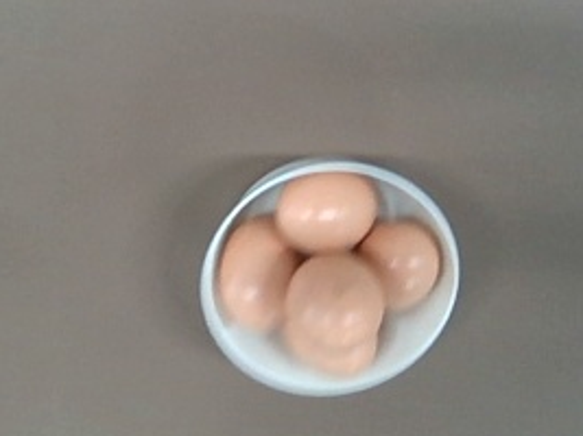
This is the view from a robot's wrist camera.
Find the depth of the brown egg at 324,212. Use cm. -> Around 38 cm
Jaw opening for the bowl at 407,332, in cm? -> Around 12 cm
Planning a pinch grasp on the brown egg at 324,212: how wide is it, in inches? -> Around 2 in
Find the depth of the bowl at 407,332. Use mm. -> Around 408 mm
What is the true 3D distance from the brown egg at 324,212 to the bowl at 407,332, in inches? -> Around 3 in
